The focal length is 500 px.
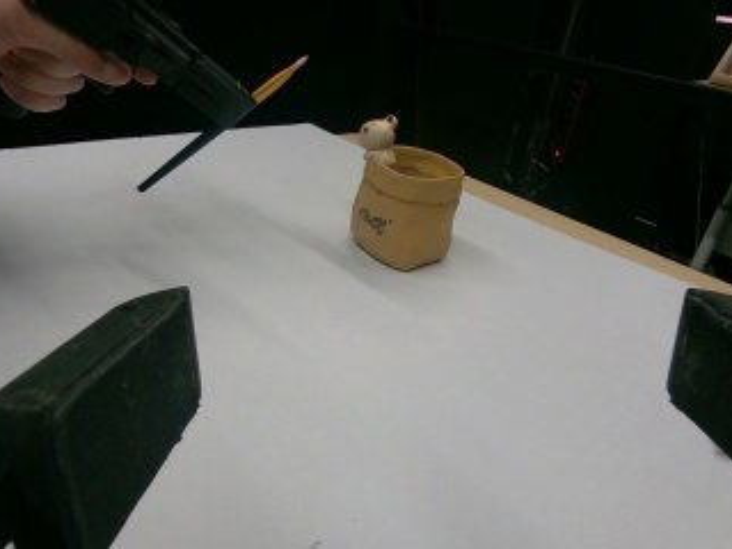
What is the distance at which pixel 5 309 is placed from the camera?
30.3 cm

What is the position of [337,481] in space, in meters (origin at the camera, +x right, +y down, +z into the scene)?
(-0.012, 0.091, 0.220)

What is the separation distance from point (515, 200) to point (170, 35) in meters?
0.441

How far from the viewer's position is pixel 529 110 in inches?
73.07

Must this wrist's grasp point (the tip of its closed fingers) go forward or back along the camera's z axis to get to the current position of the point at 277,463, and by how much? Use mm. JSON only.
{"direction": "forward", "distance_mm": 114}

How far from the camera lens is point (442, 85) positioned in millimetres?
1731

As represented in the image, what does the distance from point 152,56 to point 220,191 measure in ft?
0.690

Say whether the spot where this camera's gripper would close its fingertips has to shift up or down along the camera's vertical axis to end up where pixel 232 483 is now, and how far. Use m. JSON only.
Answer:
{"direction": "down", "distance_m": 0.083}

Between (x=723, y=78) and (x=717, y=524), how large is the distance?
1.240 metres

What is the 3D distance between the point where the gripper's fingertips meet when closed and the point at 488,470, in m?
0.153

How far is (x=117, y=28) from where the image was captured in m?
0.273

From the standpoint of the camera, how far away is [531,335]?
32.9cm

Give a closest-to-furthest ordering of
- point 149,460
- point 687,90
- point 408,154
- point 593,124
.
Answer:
point 149,460 < point 408,154 < point 687,90 < point 593,124

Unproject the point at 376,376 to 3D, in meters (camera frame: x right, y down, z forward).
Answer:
(0.006, 0.057, 0.282)

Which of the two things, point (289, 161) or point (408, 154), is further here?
point (289, 161)

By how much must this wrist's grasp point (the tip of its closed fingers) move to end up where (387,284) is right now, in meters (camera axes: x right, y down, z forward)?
(0.002, 0.001, 0.256)

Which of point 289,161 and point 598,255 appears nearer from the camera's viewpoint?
point 598,255

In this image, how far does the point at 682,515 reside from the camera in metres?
0.218

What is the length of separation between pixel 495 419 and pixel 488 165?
70.94 inches

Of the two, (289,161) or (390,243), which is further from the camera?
(289,161)

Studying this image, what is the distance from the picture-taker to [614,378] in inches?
11.71

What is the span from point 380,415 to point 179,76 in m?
0.228

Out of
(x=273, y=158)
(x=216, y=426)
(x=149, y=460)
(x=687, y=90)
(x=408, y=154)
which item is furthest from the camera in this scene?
(x=687, y=90)

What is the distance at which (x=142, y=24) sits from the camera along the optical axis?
281mm

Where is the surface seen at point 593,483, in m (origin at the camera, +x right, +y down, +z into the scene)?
(0.108, 0.099, 0.229)

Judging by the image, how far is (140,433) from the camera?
7.2 cm

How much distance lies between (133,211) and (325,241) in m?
0.166
